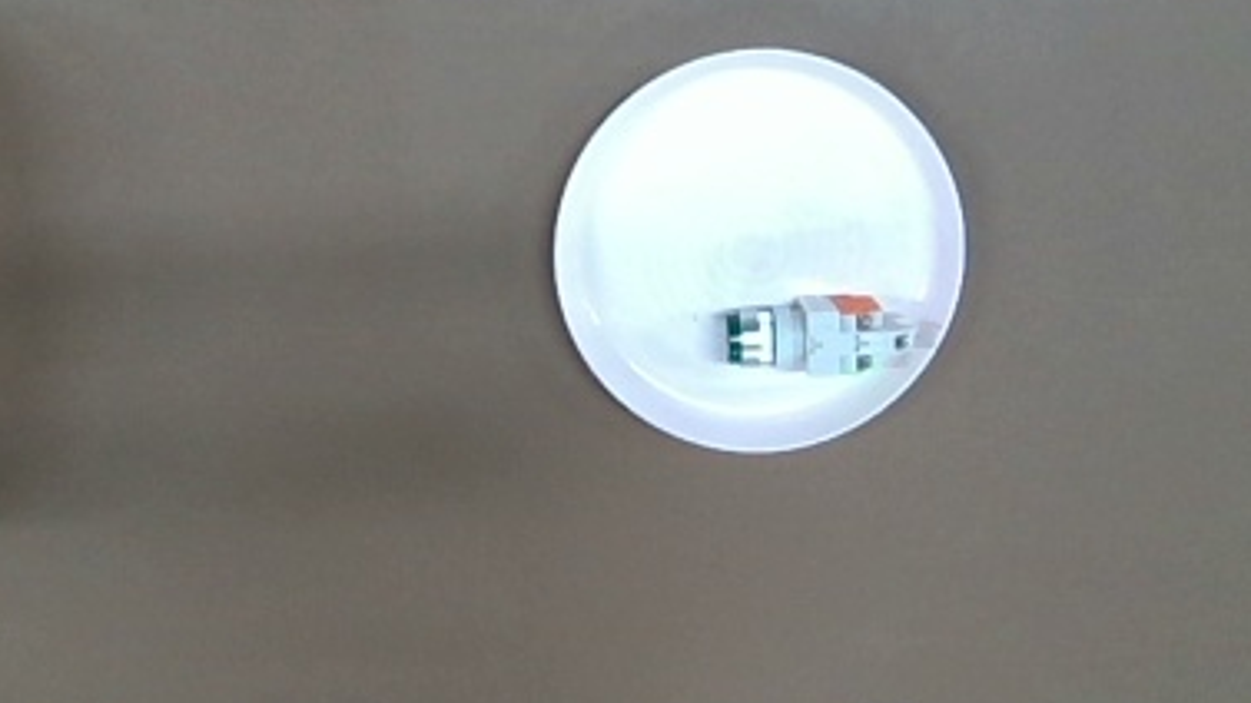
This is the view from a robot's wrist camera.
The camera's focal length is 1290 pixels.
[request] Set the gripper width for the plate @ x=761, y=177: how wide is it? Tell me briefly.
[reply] Around 184 mm across.
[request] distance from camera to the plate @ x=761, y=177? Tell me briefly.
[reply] 583 mm or so.
